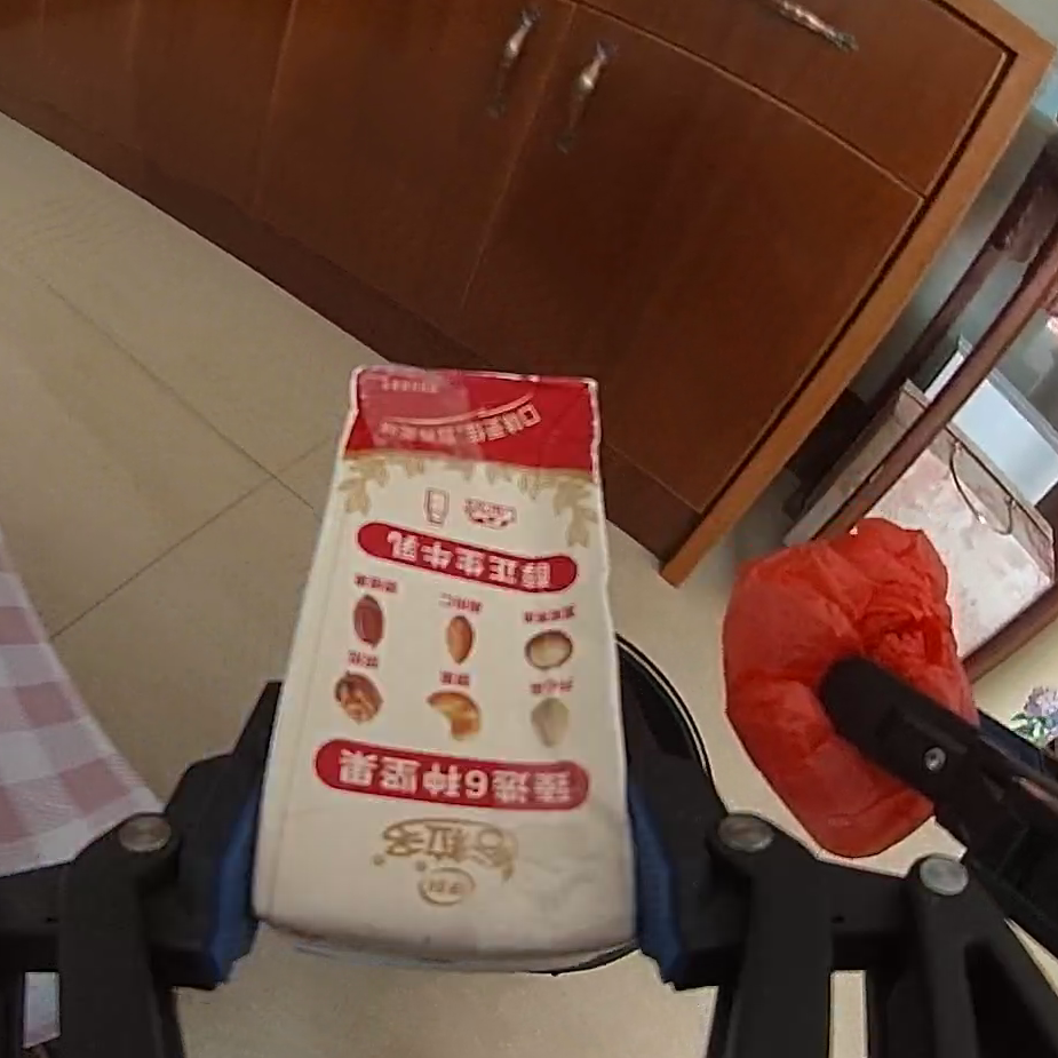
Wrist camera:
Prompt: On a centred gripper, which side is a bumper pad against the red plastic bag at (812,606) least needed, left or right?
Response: left

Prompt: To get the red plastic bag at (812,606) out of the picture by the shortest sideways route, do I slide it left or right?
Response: right

